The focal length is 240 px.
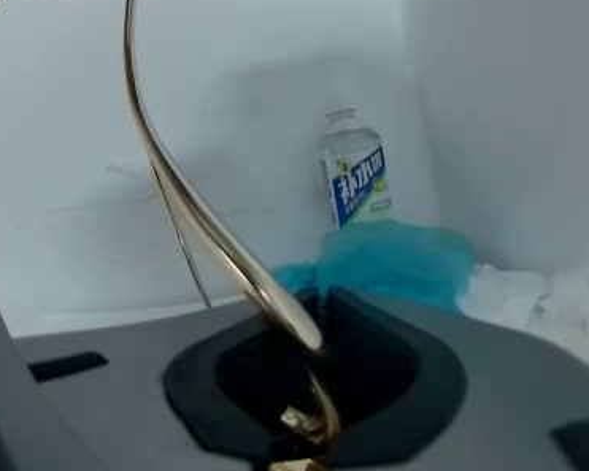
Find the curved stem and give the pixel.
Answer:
(202, 211)

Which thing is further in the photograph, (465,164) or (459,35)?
(465,164)

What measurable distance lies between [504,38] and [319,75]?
18.6cm

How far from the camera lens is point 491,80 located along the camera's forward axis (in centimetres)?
12.8

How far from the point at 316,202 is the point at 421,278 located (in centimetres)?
14.0

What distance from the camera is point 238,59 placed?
0.218m

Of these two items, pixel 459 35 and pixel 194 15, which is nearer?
pixel 459 35

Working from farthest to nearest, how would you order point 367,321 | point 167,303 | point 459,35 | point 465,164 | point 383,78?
point 167,303
point 383,78
point 465,164
point 459,35
point 367,321

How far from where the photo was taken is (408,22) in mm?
185

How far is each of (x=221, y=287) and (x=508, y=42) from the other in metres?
0.369

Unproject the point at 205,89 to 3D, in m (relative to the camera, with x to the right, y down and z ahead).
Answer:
(-0.104, -0.157, 0.227)

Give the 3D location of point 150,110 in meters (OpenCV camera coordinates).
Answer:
(-0.172, -0.135, 0.231)

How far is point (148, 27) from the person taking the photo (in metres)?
0.200

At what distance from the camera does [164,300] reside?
0.297 metres

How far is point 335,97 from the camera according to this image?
233mm

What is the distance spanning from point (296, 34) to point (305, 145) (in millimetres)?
134

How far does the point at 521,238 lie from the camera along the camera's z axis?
0.499 ft

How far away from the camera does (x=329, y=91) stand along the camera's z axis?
231mm
